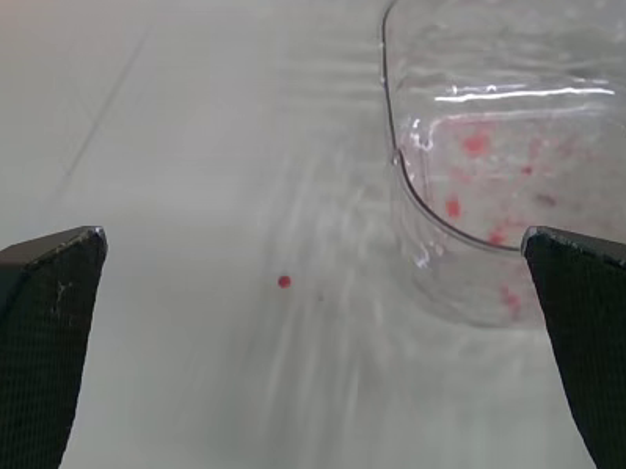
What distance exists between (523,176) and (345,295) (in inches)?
4.13

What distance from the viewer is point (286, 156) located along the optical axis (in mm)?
314

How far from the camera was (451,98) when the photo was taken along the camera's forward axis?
329 mm

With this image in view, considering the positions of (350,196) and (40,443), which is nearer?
(40,443)

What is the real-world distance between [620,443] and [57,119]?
1.091 feet

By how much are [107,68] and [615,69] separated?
0.28 meters

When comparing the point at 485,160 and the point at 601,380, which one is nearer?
the point at 601,380

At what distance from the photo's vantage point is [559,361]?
98 mm

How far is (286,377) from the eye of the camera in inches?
9.98

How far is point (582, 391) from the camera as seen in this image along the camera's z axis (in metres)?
0.09

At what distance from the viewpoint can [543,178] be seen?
0.30m

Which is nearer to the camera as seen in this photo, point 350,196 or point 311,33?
point 350,196

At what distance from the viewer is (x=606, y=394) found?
8.4cm

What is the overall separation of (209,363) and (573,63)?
0.24 metres

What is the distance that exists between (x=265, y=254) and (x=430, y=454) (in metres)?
0.11

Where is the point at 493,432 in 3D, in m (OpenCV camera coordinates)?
(0.066, 0.073, 0.238)

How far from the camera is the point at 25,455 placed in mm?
70

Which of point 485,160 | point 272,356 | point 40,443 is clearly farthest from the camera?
point 485,160

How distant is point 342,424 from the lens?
0.796 ft

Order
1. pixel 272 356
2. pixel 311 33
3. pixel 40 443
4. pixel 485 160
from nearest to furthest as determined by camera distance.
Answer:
pixel 40 443
pixel 272 356
pixel 485 160
pixel 311 33

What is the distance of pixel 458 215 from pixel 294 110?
0.10 meters

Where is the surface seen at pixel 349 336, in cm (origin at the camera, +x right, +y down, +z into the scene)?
(1.5, 4.2, 26.1)

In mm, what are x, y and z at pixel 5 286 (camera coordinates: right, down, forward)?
(-36, 6, 70)
